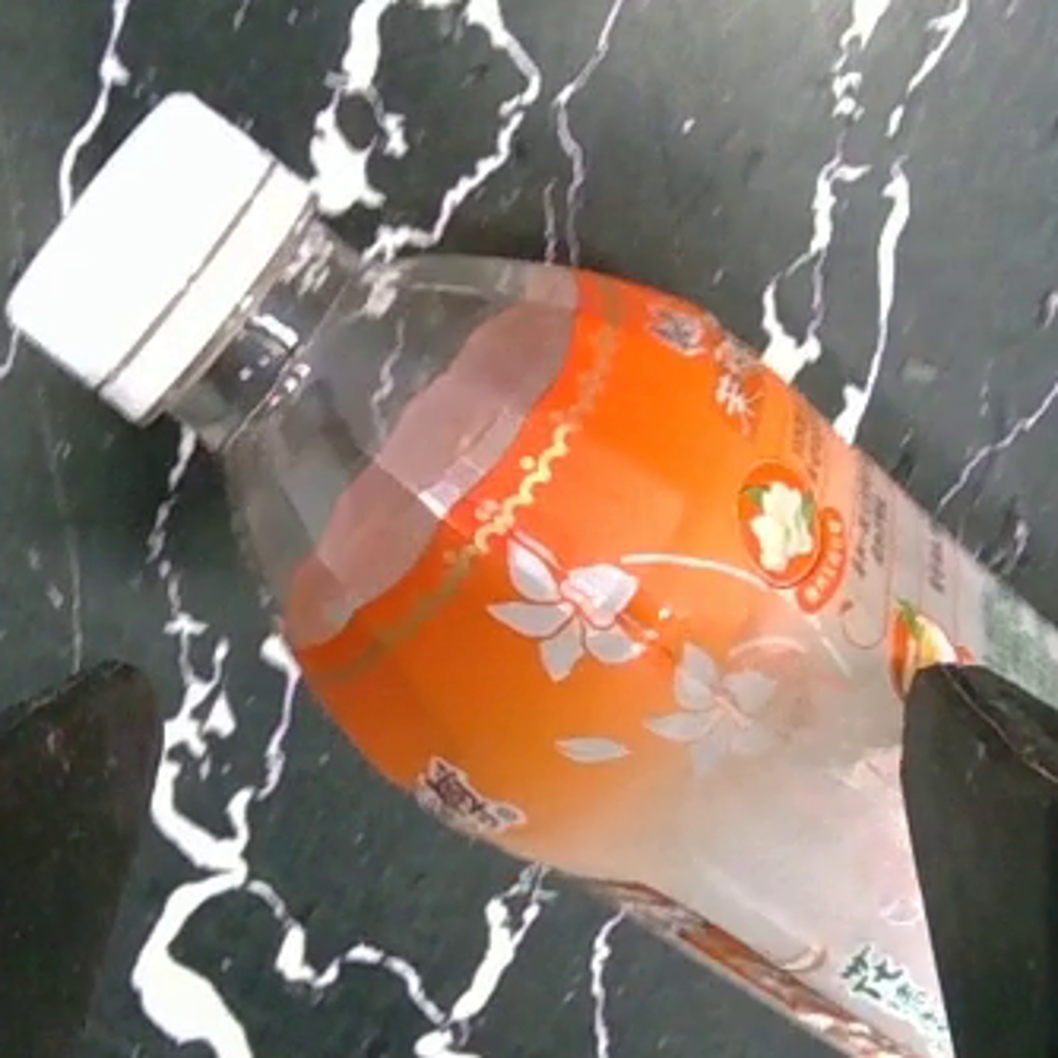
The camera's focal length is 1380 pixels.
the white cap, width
21 millimeters.
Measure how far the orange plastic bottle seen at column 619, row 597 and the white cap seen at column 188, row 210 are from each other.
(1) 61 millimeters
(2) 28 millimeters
1
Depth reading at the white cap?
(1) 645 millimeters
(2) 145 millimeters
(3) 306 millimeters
2
